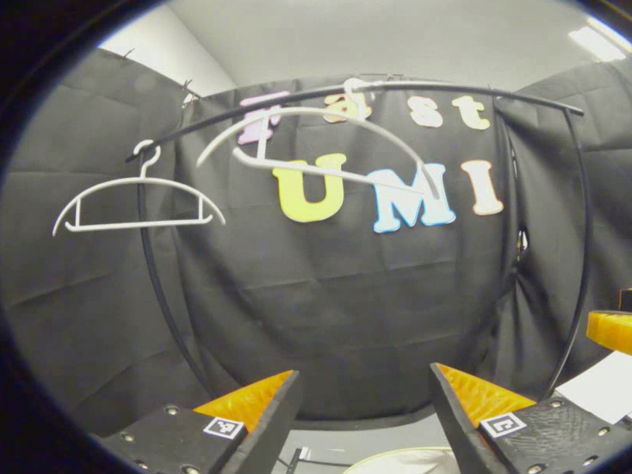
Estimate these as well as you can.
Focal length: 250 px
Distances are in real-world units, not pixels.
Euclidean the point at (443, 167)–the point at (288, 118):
79.0 centimeters
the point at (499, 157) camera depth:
89.6 centimeters
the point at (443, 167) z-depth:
95.0 centimeters
